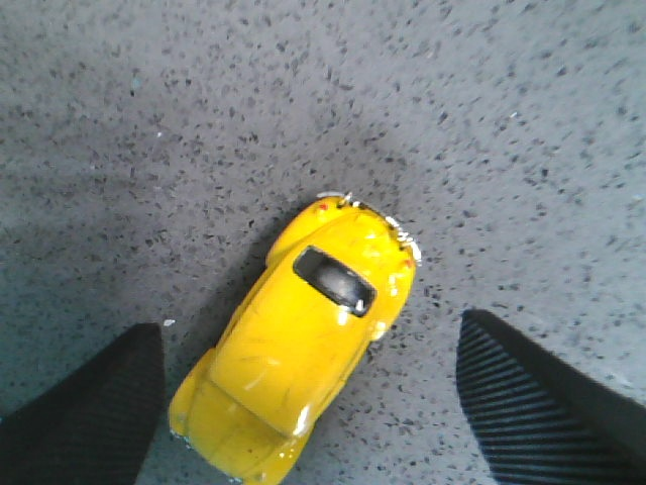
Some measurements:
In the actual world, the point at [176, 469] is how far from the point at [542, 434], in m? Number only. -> 0.168
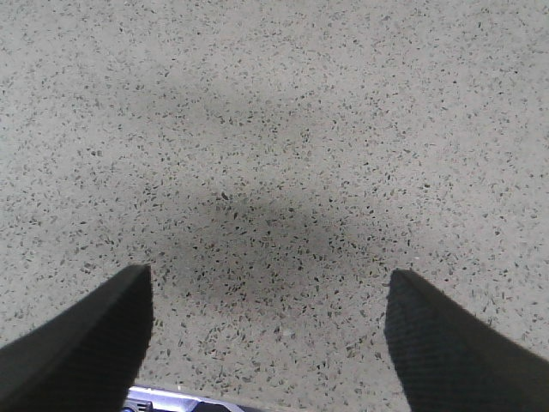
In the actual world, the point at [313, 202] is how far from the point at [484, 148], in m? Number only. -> 0.109
